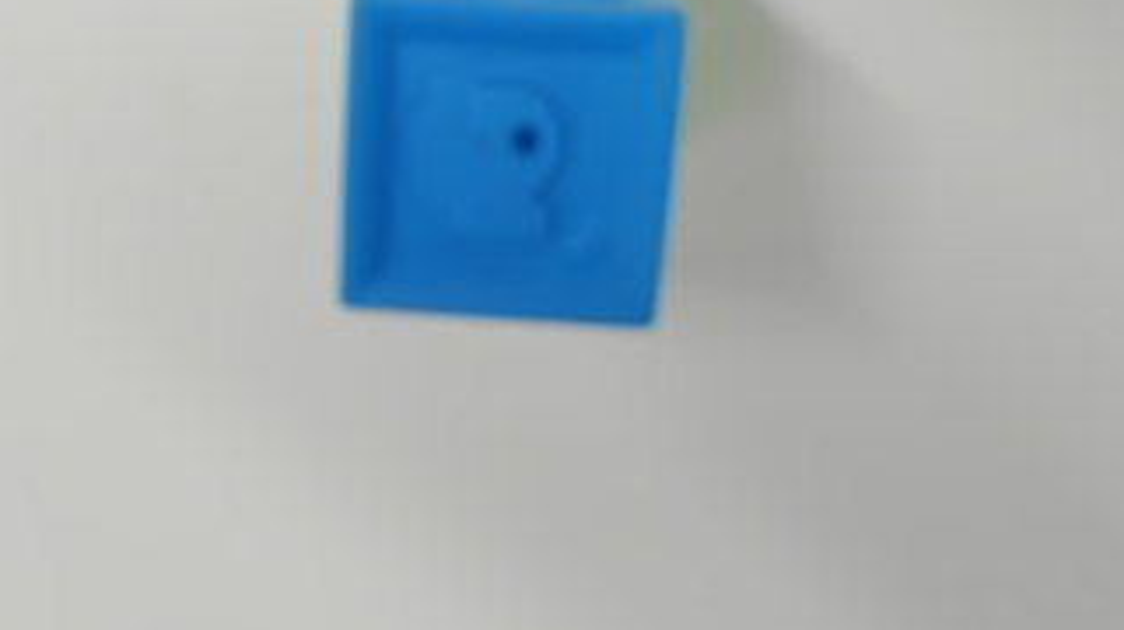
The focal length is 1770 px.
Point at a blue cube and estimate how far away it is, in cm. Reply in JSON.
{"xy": [516, 85], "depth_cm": 28.5}
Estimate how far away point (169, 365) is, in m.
0.41
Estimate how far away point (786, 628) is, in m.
0.43
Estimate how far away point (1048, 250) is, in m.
0.40
